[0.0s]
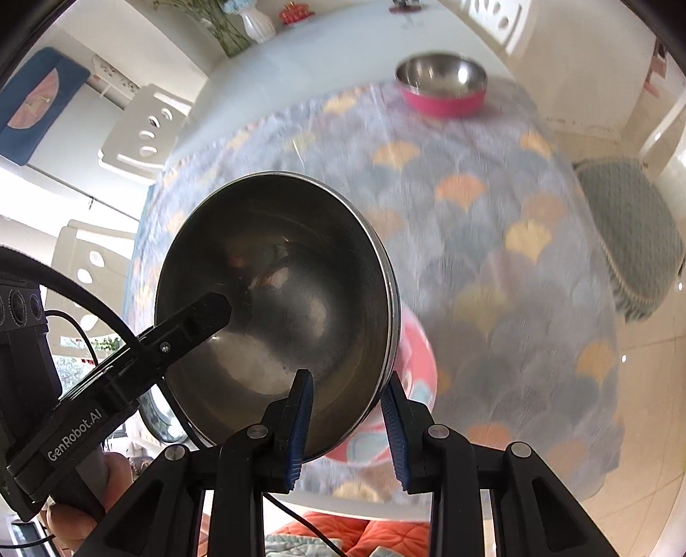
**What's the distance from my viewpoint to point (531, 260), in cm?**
I'd estimate 23.2 cm.

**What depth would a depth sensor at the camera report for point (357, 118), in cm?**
The depth is 35.9 cm.

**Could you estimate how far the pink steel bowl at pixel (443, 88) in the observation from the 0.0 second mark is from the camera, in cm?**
I'd estimate 29.6 cm.

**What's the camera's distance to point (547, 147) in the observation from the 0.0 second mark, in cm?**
Around 25.4 cm.

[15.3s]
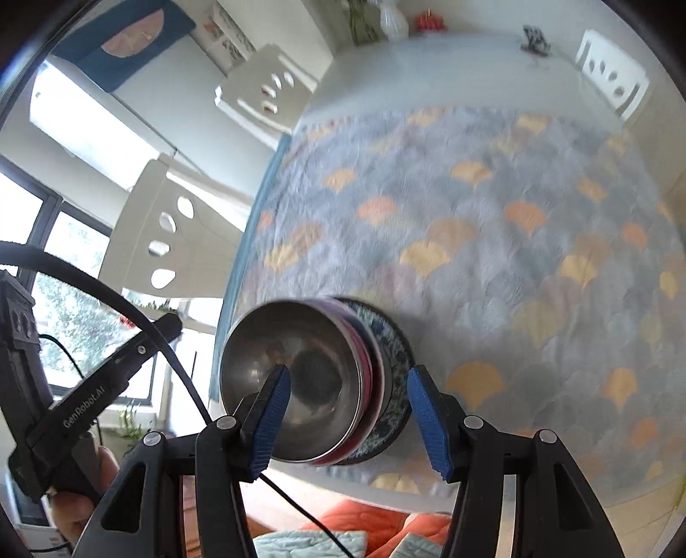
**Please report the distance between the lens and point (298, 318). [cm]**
18.9 cm, roughly.

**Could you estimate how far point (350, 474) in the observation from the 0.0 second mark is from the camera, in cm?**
Looks like 23.3 cm.

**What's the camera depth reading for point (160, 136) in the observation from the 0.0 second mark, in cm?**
63.4 cm from the camera.

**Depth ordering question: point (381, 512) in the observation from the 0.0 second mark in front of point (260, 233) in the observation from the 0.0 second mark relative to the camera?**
nope

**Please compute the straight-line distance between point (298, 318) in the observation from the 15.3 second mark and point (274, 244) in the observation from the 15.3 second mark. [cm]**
About 22.0 cm apart.

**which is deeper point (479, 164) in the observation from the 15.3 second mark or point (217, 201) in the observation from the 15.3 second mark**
Point (217, 201) in the observation from the 15.3 second mark is farther.

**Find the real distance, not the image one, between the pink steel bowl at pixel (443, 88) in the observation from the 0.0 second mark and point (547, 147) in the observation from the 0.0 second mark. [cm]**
Looks like 15.8 cm.

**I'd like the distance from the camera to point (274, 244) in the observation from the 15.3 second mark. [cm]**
37.2 cm, roughly.

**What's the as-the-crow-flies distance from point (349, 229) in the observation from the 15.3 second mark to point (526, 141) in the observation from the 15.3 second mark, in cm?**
Close to 31.9 cm.

